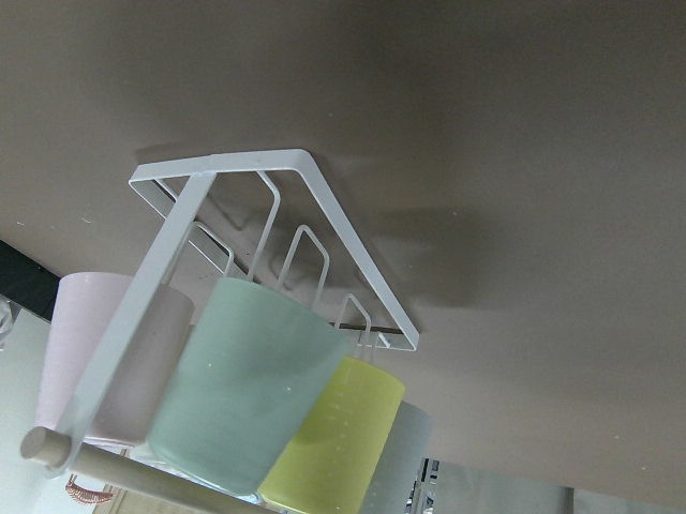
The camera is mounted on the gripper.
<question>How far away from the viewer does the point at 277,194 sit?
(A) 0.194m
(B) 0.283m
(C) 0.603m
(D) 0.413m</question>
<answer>(B)</answer>
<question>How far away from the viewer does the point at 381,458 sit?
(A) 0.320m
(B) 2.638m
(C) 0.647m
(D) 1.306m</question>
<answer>(A)</answer>
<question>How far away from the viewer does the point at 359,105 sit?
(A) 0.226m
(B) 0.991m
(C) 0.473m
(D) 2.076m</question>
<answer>(A)</answer>
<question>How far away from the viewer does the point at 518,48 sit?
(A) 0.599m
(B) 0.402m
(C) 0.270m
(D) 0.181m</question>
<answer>(D)</answer>
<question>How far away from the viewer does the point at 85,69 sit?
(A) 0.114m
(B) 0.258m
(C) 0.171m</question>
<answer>(B)</answer>
